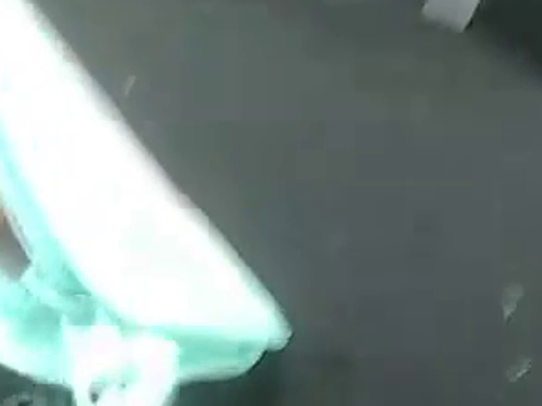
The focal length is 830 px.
does the spot at <213, 203> sit further than 80 centimetres away from the lens
(yes/no) -> No
does the spot at <326, 178> sit further than 54 centimetres away from the lens
(yes/no) -> No
does the spot at <524, 35> sit further than 84 centimetres away from the lens
(yes/no) -> Yes
does the spot at <200, 110> sit further than 80 centimetres away from the lens
(yes/no) -> No
does the spot at <295, 136> sit further than 80 centimetres away from the lens
(yes/no) -> No
does the spot at <304, 161> sit further than 20 centimetres away from the lens
(yes/no) -> Yes
